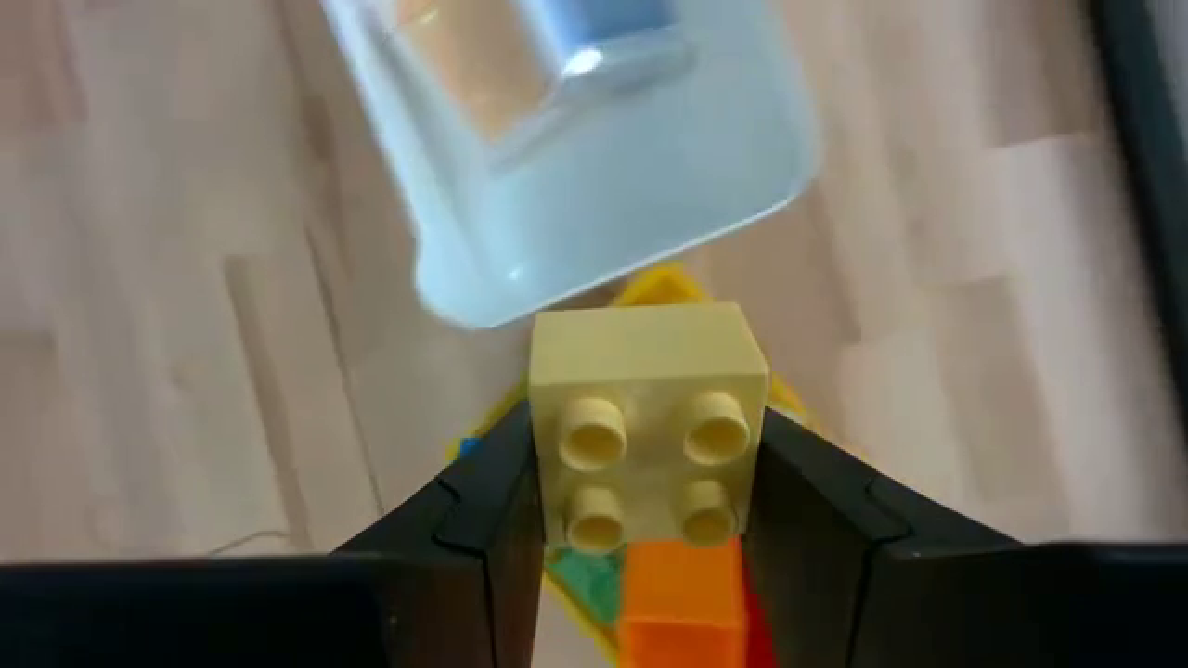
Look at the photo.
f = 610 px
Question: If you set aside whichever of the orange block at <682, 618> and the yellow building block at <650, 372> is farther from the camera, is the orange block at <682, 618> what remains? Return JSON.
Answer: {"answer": "no"}

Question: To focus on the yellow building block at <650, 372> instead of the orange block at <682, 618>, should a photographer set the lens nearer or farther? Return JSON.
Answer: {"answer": "nearer"}

